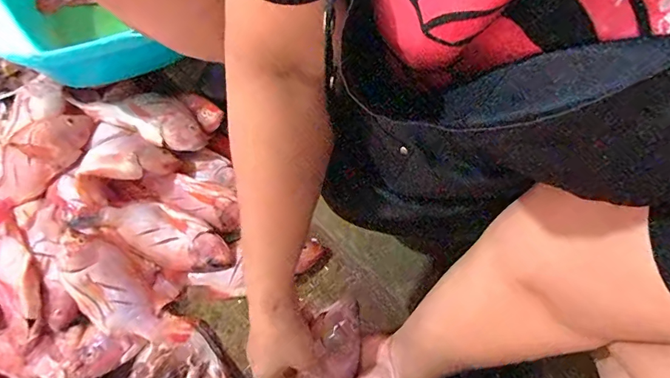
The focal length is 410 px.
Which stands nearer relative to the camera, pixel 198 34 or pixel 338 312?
pixel 198 34

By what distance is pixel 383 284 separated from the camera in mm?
585

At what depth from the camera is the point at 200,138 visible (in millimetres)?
589

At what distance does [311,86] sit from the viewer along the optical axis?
29.1 centimetres

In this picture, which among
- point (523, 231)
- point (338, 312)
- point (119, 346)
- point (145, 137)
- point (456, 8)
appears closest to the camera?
point (456, 8)

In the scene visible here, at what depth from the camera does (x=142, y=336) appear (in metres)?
0.54

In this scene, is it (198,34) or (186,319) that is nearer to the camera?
(198,34)

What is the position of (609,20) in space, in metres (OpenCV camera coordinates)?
(0.082, -0.050, 0.124)

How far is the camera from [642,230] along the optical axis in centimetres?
18.7

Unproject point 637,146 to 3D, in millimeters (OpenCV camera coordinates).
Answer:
(155, -22, 214)

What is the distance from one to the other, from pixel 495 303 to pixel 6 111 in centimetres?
72.9

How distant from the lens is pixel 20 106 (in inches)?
23.61

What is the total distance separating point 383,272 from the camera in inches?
23.07

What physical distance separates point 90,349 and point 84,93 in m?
0.38

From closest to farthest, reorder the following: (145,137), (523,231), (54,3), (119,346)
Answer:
(523,231)
(119,346)
(145,137)
(54,3)

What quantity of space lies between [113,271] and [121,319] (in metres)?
0.06

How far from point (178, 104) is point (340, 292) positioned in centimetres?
36.1

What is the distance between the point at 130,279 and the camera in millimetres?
549

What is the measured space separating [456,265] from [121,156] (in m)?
0.46

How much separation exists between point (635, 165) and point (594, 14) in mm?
120

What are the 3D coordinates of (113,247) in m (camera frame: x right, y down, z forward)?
(-0.301, 0.079, 0.558)

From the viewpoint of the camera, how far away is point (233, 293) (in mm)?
589

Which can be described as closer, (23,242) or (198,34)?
(198,34)
